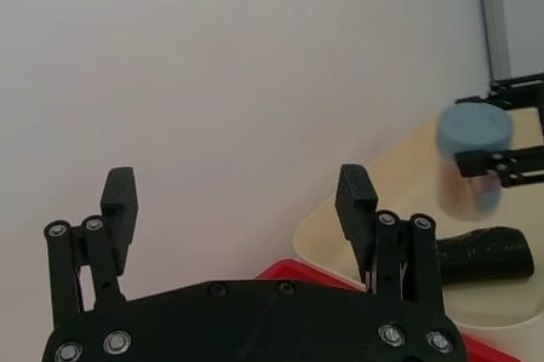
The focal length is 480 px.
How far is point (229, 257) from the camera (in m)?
0.548
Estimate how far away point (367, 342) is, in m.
0.100
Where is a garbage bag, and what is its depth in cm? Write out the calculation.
Position in the image: (481, 253)
Endpoints: (482, 229), (488, 281)
Size in the image = √((488 - 482)² + (281 - 229)²) = 52 px
Actual size ≈ 5.0 cm
Distance from the camera = focal length · actual size / size in the image = 480 · 5.0 / 52 = 46.2 cm
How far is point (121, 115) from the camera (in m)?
0.454
